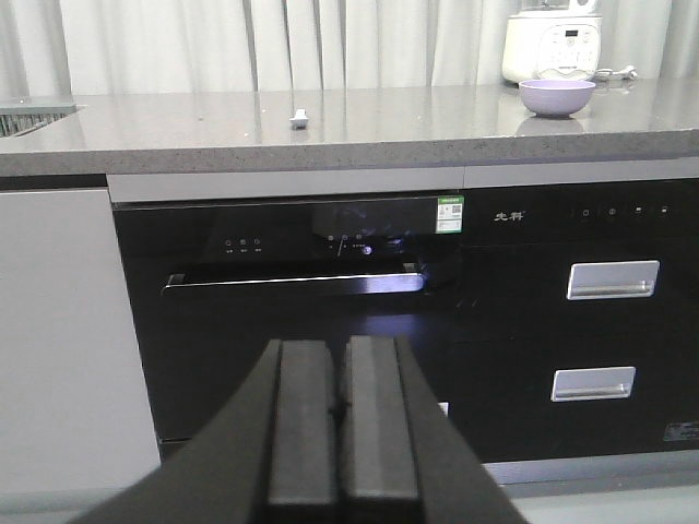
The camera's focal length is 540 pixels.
### Range to pixel column 668, row 345?
Options: 108 cm | 55 cm
108 cm

### Range to pixel column 581, row 21?
Options: 125 cm | 68 cm
125 cm

### Range to pixel column 592, row 142?
Options: 89 cm | 192 cm
89 cm

### Range to pixel column 364, row 57?
Options: 276 cm | 143 cm
143 cm

### Range to pixel column 404, row 223?
Options: 65 cm | 94 cm
94 cm

### Range to pixel column 426, row 288?
Options: 59 cm | 276 cm | 99 cm | 165 cm
99 cm

### Estimate, in the real 3D scene, the distance from pixel column 404, row 223 to pixel column 668, row 345.
Options: 61 cm | 128 cm
61 cm

### Depth reading at pixel column 401, row 380?
Options: 10 cm | 18 cm
10 cm

